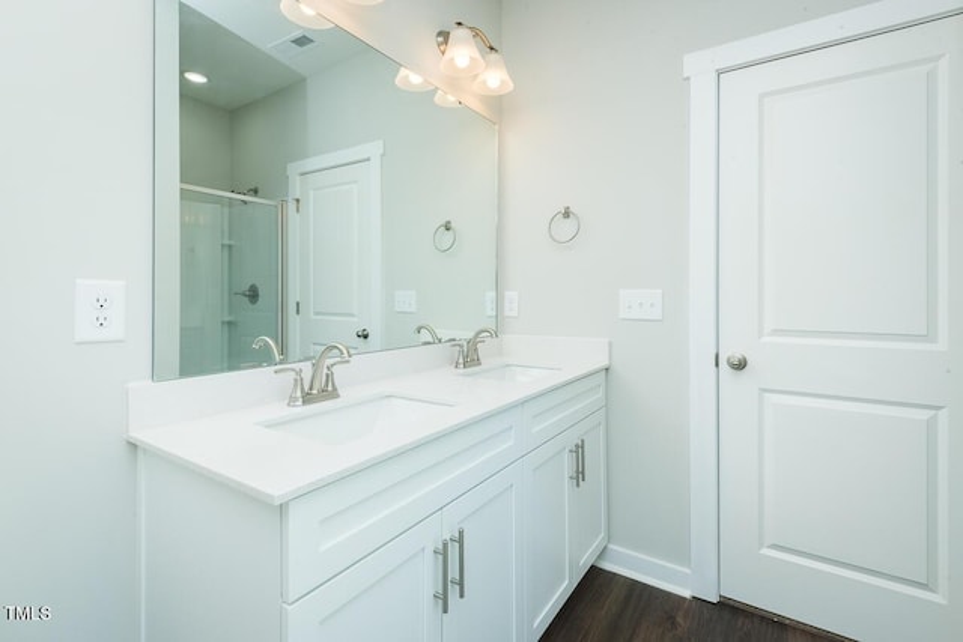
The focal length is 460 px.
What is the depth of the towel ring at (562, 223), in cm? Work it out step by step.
Edges: (565, 205), (565, 245)
Physical size ≈ 17.0 cm
Apparent size = 245 - 205 = 40 px
Depth = focal length * physical size / apparent size = 460 * 17.0 / 40 = 195.5 cm
